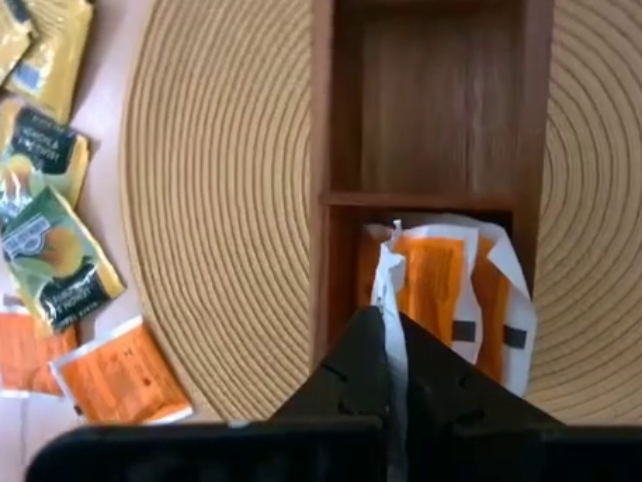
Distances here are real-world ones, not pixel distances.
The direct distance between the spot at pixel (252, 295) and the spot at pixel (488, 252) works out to 0.135 metres.
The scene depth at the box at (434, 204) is 0.149 metres.
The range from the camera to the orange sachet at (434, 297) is 0.137 metres.
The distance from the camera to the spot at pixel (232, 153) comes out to 0.233 metres.
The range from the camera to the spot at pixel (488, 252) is 0.136 metres.
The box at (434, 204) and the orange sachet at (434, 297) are 0.031 metres apart.
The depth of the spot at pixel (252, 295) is 0.237 metres.
